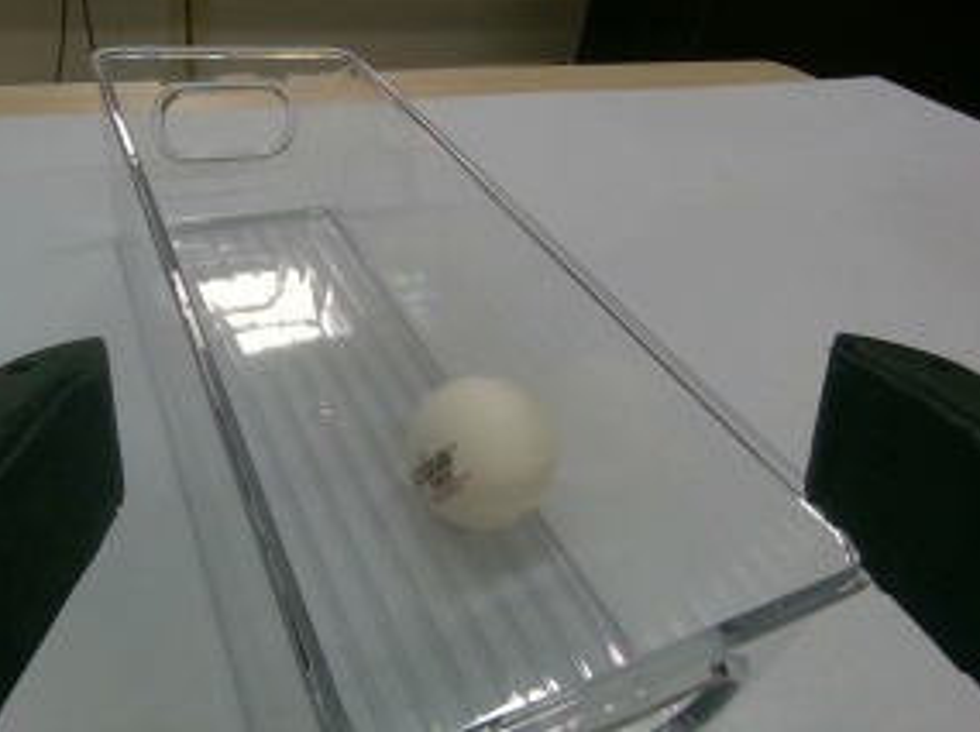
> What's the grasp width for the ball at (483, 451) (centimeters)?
Around 3.6cm
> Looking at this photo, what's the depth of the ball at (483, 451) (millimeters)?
Around 185mm
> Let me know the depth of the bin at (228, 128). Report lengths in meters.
Around 0.306m
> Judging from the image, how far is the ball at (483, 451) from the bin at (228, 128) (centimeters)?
Around 18.6cm
